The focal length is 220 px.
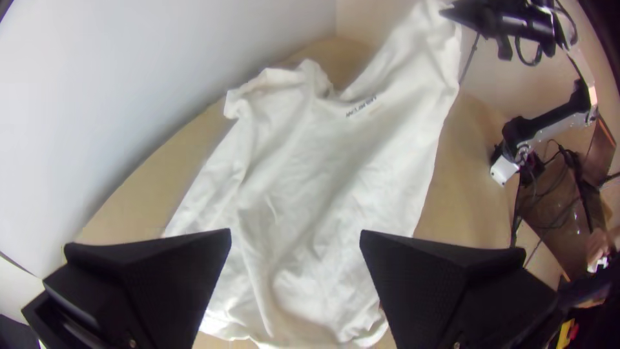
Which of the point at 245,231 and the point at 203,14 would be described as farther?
the point at 203,14

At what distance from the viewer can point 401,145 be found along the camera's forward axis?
30.2 centimetres

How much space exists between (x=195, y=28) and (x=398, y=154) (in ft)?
2.12

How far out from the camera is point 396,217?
308 mm

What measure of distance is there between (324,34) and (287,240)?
104.2 centimetres

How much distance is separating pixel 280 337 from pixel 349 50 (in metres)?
0.79

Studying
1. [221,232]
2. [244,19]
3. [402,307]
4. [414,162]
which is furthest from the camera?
[244,19]

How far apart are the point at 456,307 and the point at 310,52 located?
75.3 centimetres

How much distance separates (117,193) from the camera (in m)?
0.41

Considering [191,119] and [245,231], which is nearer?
[245,231]

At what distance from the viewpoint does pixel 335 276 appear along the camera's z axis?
0.975ft

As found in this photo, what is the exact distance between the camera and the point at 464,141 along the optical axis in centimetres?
41.4

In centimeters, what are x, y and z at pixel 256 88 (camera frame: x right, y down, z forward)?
(-9.6, -22.4, 51.8)

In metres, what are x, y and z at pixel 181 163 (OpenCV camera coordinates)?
(-0.244, -0.034, 0.440)

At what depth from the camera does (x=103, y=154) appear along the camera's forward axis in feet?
1.62

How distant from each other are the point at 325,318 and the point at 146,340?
0.948 ft

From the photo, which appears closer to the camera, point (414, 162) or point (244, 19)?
point (414, 162)

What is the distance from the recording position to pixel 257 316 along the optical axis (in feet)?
0.89

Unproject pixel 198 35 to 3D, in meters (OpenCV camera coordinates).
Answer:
(-0.293, -0.439, 0.532)

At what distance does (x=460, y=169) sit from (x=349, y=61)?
452 mm

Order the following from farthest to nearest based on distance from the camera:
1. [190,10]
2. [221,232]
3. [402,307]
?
[190,10] → [221,232] → [402,307]

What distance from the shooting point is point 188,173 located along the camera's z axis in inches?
16.65

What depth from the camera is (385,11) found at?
78.6 centimetres
